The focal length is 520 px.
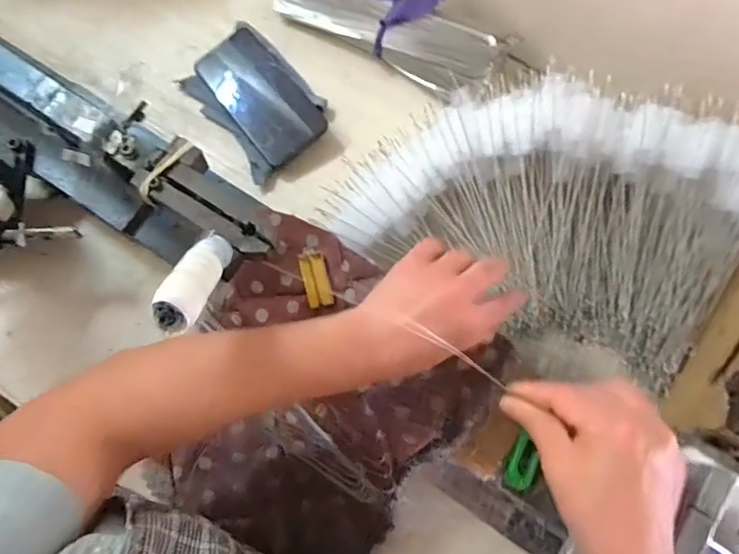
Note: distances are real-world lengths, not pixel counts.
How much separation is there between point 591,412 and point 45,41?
25.85 inches

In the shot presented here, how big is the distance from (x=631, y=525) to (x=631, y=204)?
333 mm

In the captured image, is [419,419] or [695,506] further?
[419,419]

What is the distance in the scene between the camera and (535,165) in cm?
50.7

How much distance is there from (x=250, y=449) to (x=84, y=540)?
0.230 meters

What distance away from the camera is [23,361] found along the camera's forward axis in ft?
1.617

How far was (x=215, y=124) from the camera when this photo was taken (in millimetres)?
570

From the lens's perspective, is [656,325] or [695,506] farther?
[656,325]

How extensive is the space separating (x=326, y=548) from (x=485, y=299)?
0.265 meters

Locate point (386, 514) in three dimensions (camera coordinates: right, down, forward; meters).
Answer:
(0.015, 0.215, 0.470)

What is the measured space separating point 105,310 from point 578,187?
48.6 cm

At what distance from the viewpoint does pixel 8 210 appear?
0.445 m

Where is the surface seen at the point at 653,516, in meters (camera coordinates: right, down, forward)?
(0.151, 0.129, 0.293)

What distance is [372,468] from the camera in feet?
1.566

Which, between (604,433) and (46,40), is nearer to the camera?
(604,433)

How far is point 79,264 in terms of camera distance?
0.526m

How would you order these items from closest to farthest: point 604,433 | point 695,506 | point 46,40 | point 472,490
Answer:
point 604,433 < point 695,506 < point 472,490 < point 46,40

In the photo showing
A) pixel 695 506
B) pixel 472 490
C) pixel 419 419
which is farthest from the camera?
pixel 472 490

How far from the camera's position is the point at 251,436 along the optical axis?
474 mm

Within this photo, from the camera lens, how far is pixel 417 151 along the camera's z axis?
51.4 centimetres

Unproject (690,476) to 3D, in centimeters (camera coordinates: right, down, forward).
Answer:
(20.1, 12.6, 34.7)

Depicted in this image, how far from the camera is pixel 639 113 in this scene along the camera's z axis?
1.670ft

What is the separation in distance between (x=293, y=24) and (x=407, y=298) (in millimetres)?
400
